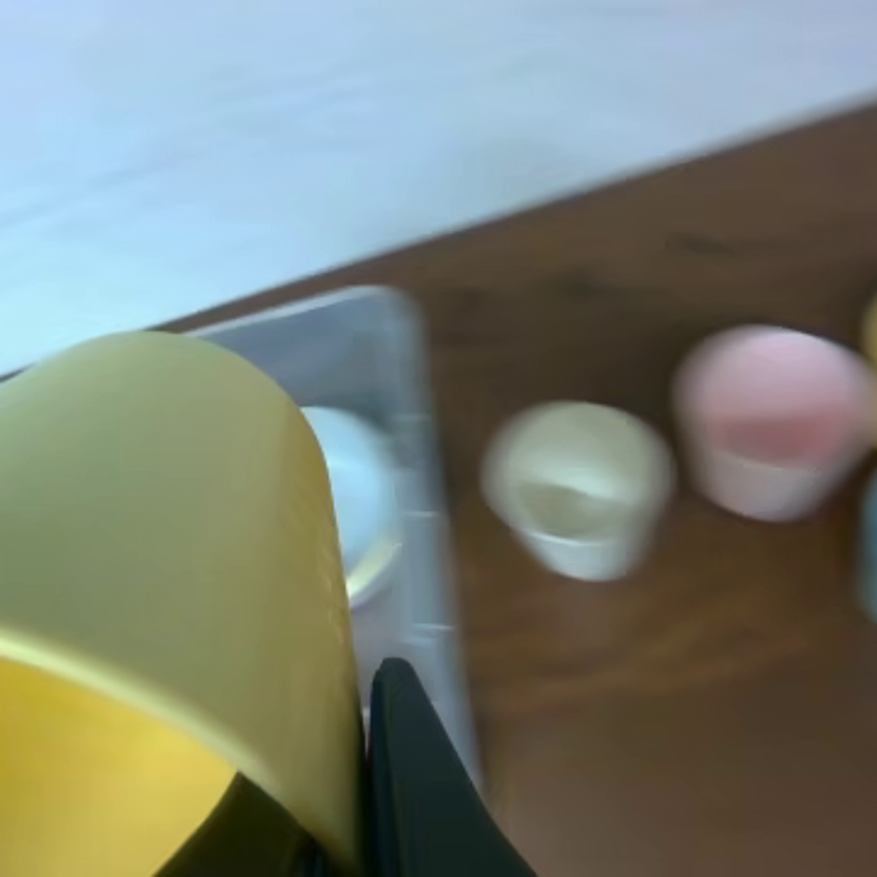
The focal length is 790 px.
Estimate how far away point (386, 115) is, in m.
0.502
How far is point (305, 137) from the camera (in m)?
0.506
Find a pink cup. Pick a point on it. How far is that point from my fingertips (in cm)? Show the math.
Where the fingertips would meet: at (344, 725), depth ≈ 9.5 cm
Pink cup: at (778, 390), depth ≈ 40.0 cm
Forward = object depth − fingertip depth = 40.0 − 9.5 = 30.5 cm
Right of the fingertips ≈ 22.0 cm
Down from the fingertips ≈ -5.7 cm
Distance = √(forward² + right² + down²) = √(30.5² + 22.0² + (-5.7)²) = 38.0 cm
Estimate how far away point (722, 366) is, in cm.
38.9
